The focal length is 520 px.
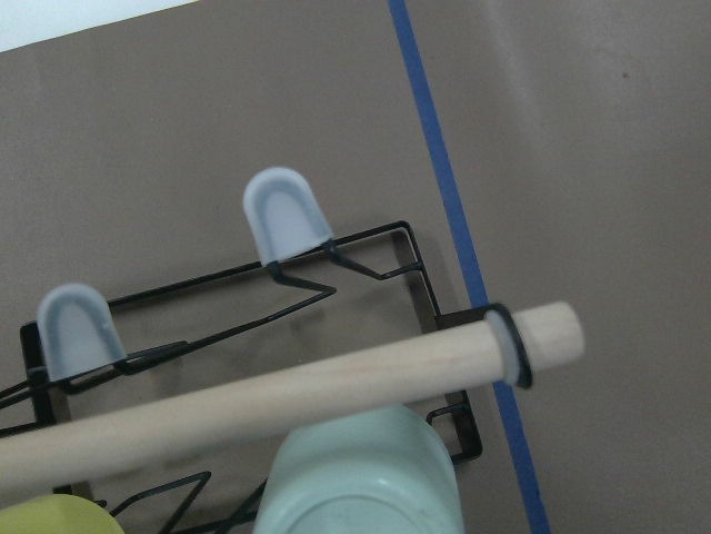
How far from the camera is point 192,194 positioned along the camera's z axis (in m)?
0.311

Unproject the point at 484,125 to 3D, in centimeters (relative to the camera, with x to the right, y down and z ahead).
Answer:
(7.7, -8.5, 30.6)

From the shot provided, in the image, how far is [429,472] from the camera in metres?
0.145

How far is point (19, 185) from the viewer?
318 mm

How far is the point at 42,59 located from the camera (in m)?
0.329

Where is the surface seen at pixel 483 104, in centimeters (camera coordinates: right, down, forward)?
(7.6, -9.8, 30.8)

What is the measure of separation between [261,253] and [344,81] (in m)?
0.210

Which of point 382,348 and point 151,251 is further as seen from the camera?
point 151,251

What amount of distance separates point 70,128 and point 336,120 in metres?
0.166

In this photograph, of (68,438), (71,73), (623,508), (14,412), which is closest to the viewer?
(68,438)

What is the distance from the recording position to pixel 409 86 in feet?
1.024

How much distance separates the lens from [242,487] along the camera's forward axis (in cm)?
28.4

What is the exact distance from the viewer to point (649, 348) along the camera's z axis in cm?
28.4

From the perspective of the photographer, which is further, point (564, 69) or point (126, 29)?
point (126, 29)

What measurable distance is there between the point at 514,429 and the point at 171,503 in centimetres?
19.3

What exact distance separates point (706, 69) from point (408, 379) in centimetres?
30.8

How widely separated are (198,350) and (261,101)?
154 millimetres

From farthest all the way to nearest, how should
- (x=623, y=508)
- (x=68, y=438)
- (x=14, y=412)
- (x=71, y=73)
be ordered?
1. (x=71, y=73)
2. (x=14, y=412)
3. (x=623, y=508)
4. (x=68, y=438)

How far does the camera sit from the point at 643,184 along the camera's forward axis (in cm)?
29.6

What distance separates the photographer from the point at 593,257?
0.292 meters

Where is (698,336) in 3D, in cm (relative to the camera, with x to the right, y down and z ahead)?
(18.9, 3.7, 28.3)

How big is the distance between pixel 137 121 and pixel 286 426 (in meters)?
0.268
